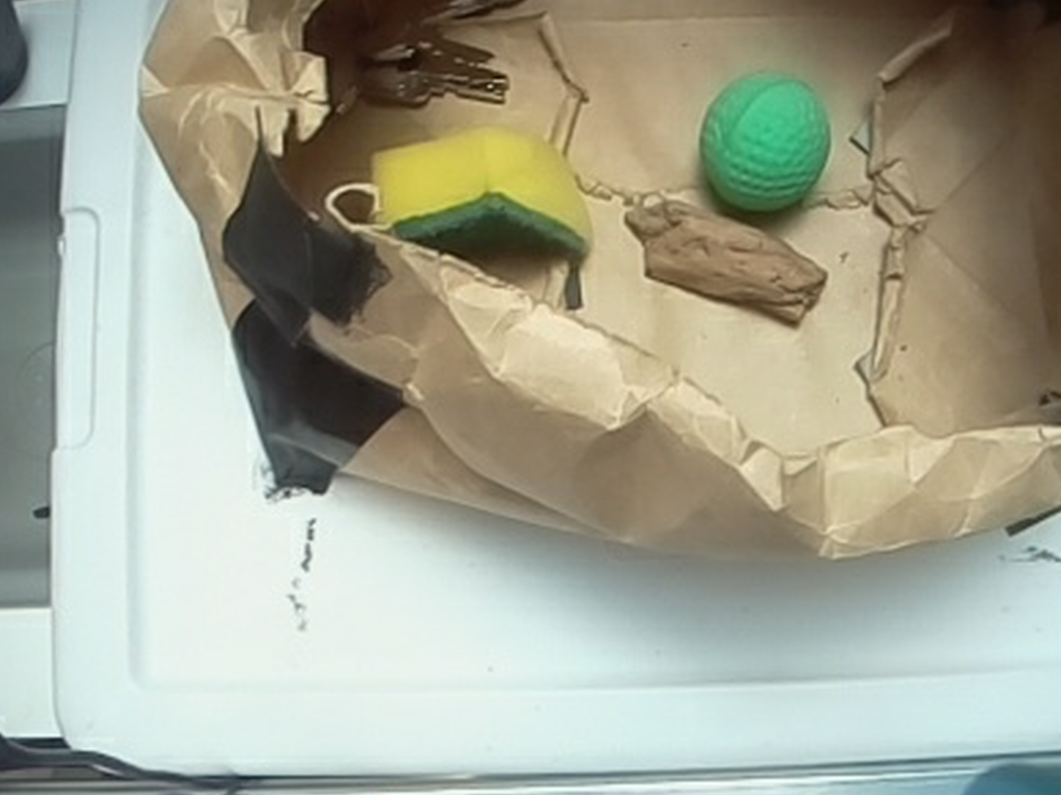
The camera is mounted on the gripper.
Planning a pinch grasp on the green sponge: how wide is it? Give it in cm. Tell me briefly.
About 4cm across.
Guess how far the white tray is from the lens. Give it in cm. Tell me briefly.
The white tray sits about 29cm away.
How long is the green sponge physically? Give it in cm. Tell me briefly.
About 7cm.
